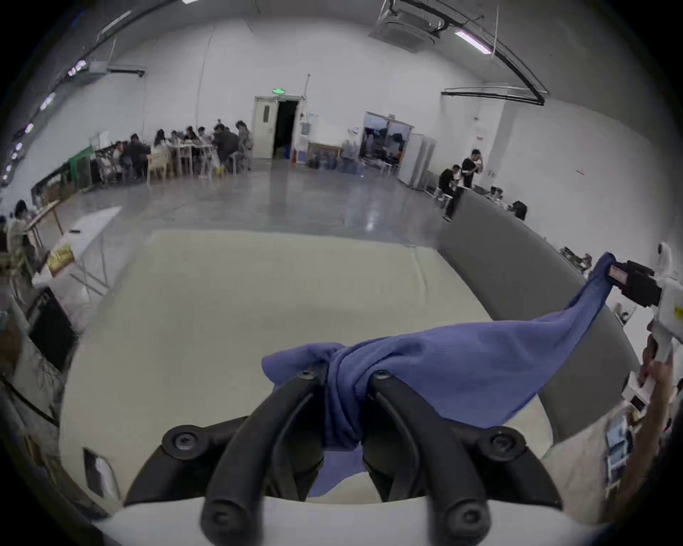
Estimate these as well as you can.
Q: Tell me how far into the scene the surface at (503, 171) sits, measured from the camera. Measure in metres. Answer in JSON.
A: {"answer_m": 5.00}
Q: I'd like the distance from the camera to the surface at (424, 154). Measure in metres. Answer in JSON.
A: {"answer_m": 5.25}
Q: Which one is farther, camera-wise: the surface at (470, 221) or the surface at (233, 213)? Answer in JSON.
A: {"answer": "surface at (233, 213)"}
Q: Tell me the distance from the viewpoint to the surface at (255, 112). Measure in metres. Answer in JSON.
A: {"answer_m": 4.57}
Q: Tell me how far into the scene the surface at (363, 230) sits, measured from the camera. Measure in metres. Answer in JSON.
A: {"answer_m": 2.79}
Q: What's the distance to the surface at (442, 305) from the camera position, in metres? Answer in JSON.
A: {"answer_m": 0.92}
